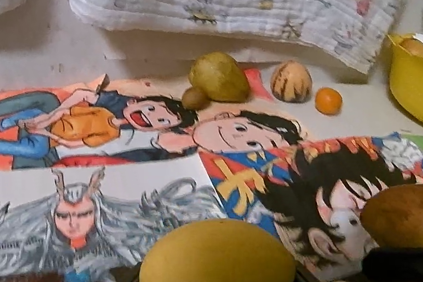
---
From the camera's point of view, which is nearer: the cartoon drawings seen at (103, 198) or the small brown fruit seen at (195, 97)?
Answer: I'd say the cartoon drawings.
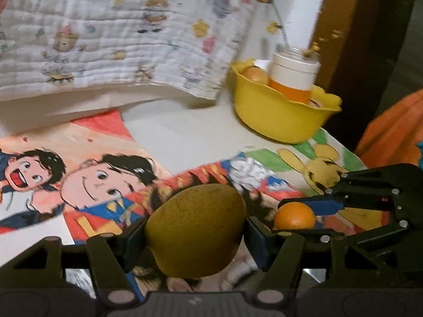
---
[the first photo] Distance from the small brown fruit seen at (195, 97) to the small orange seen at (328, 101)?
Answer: It's about 0.16 metres.
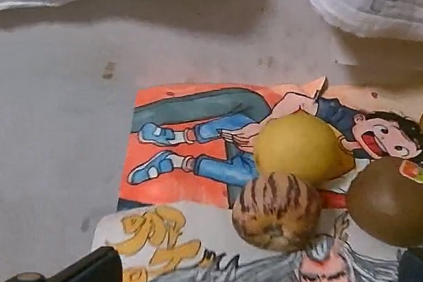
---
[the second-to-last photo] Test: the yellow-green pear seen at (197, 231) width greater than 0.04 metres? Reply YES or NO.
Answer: YES
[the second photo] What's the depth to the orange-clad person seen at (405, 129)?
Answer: 0.51 metres or so.
